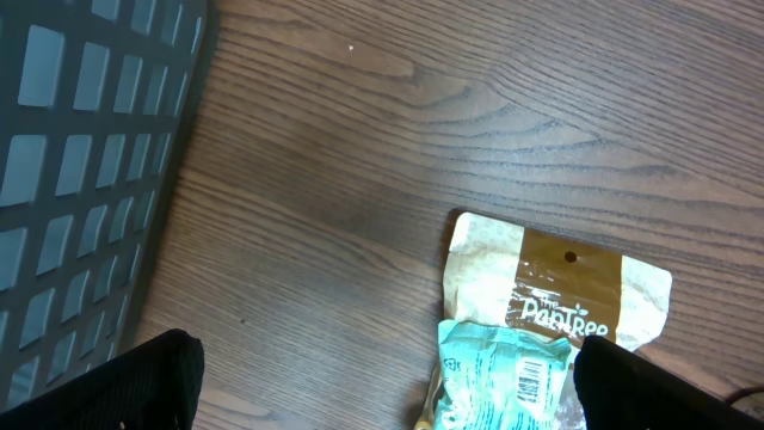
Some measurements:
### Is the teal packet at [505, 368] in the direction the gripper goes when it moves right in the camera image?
yes

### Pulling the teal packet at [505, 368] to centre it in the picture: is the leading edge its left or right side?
left

